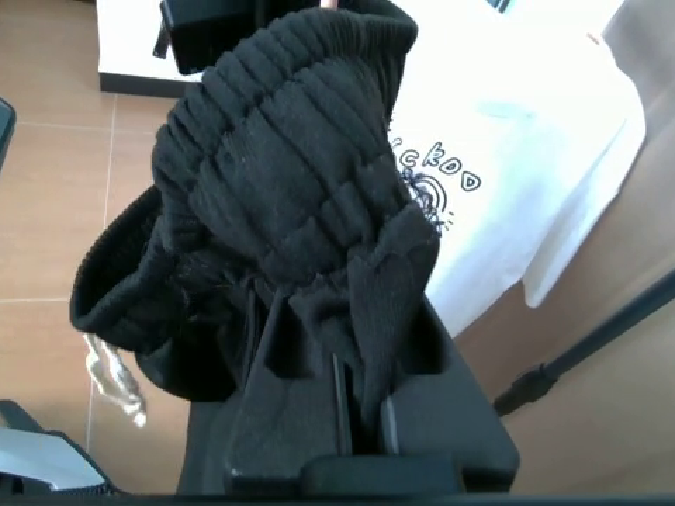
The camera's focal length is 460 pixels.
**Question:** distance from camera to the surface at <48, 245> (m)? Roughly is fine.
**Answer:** Roughly 1.33 m.

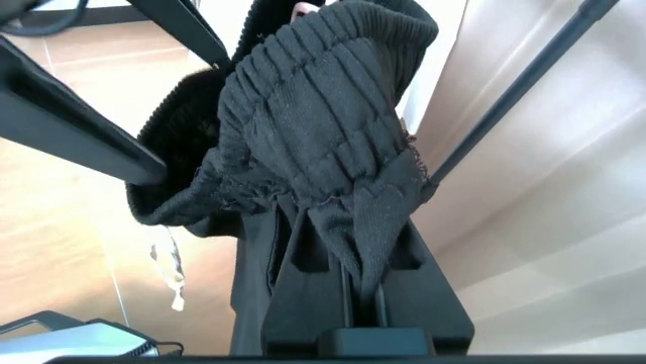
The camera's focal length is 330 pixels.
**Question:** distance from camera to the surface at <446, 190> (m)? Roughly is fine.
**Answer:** Roughly 0.83 m.

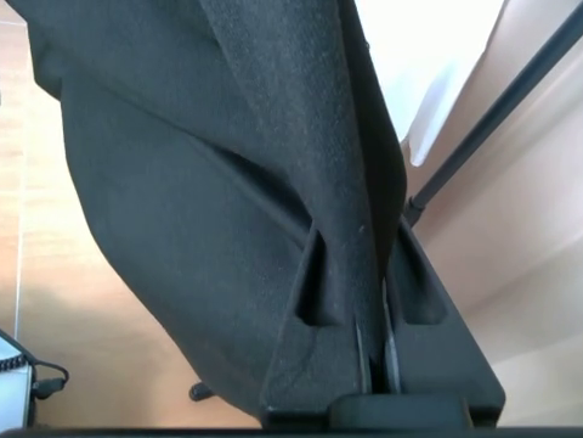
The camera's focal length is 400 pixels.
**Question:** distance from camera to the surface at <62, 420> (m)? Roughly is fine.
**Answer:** Roughly 0.94 m.

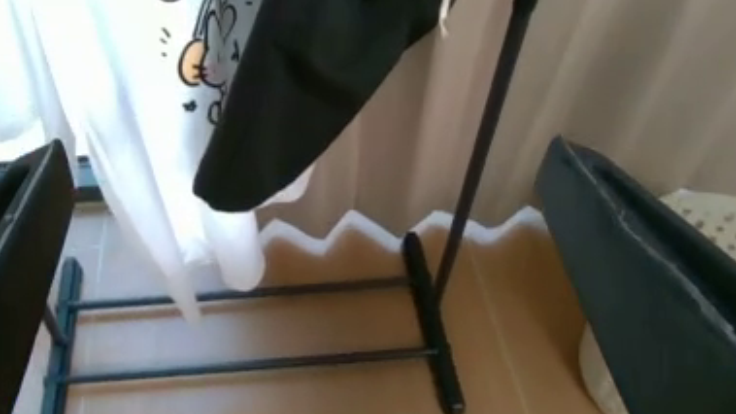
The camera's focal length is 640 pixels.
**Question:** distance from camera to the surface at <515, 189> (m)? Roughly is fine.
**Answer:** Roughly 1.50 m.

